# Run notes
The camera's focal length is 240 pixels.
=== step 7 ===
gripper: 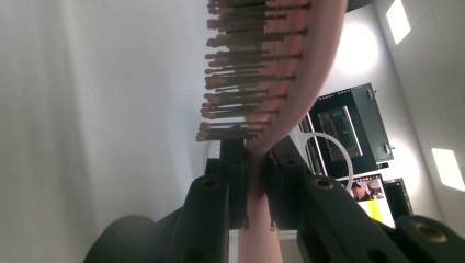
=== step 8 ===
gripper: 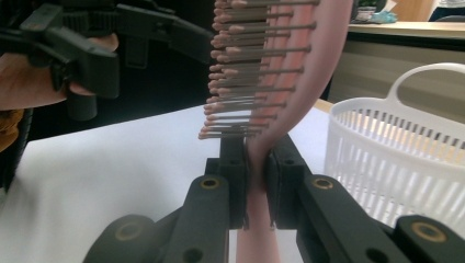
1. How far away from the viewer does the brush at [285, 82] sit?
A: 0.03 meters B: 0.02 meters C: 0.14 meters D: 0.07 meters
D
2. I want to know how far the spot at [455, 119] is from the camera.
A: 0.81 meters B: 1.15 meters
B
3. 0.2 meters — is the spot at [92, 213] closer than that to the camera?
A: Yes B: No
B
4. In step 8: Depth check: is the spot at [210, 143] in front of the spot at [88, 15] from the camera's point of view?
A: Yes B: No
B
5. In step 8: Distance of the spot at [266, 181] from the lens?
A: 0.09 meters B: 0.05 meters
A
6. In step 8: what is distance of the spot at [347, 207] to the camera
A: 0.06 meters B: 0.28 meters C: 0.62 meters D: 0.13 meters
A
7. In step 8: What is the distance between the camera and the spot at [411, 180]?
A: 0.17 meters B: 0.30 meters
A
